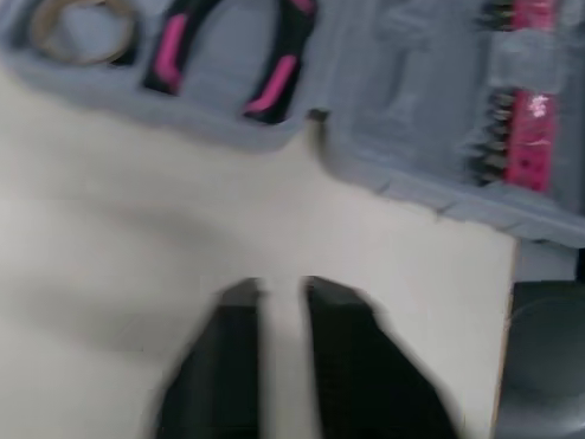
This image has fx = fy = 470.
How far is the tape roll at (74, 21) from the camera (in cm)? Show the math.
Actual size ~ 3.9 cm
Edges: (32, 16), (135, 30)
Apparent size = sqrt((135 - 32)**2 + (30 - 16)**2) = 104 px
Depth = focal length * actual size / apparent size = 470 * 3.9 / 104 = 17.6 cm
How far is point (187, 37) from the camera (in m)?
0.18
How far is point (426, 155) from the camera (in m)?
0.18
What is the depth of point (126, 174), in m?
0.17
